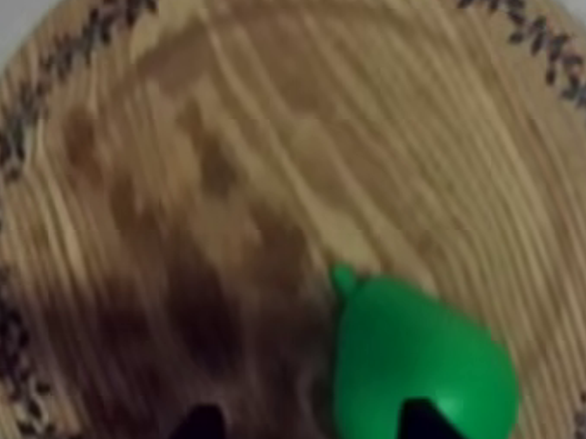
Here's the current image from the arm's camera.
### Give me the depth of the board at x=234, y=123.
a: 66 cm b: 31 cm
b

### Give me the depth of the surface at x=54, y=294.
a: 3 cm b: 7 cm c: 15 cm d: 30 cm
d

### Give me the depth of the surface at x=94, y=211.
a: 44 cm b: 90 cm c: 63 cm d: 31 cm
d

### Give me the depth of the surface at x=576, y=317.
a: 28 cm b: 120 cm c: 45 cm d: 74 cm
a

